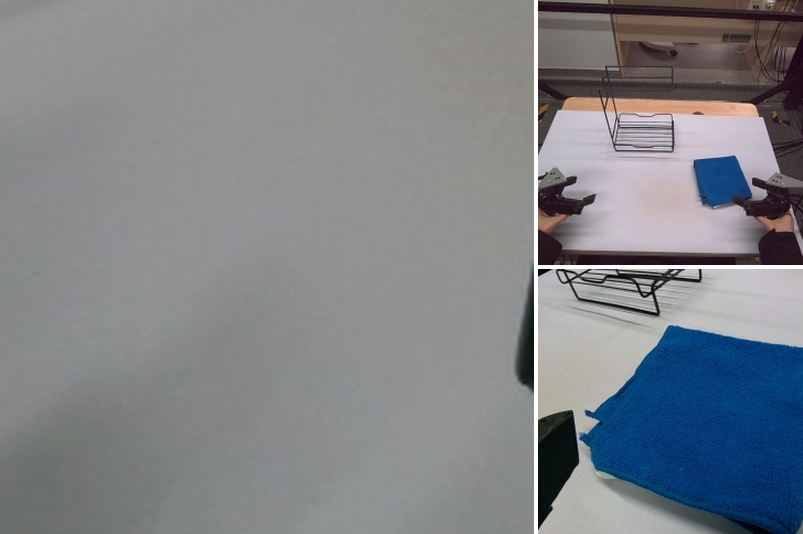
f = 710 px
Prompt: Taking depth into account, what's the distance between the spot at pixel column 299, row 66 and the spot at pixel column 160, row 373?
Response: ~11 cm

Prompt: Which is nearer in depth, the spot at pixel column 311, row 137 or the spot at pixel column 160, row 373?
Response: That's the spot at pixel column 160, row 373.

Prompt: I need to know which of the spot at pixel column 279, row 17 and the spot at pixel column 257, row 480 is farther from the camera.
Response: The spot at pixel column 279, row 17 is deeper.

